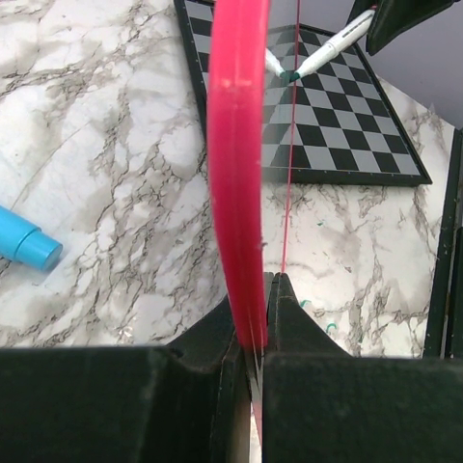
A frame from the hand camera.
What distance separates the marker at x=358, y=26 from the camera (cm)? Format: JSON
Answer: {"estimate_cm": 22.4}
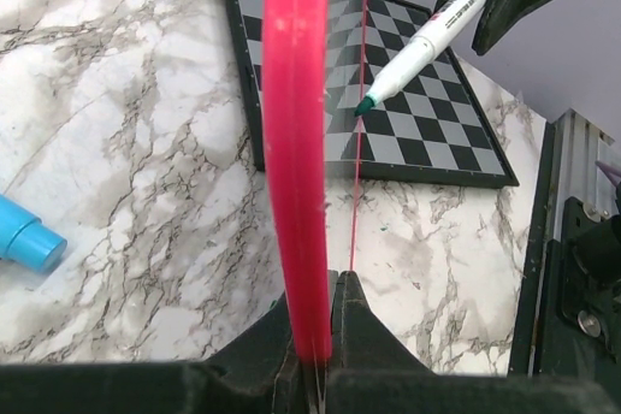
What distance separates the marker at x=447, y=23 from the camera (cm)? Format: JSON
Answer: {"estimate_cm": 14.7}
